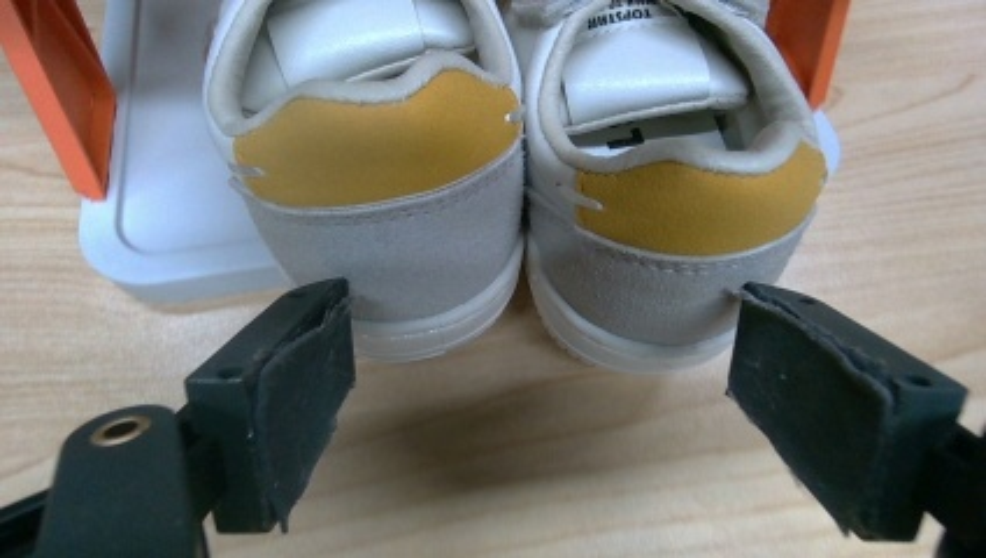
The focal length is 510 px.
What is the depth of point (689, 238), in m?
0.089
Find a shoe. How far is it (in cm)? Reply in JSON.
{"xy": [363, 89], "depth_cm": 6.6}
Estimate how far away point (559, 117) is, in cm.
8.5
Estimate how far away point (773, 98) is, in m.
0.086
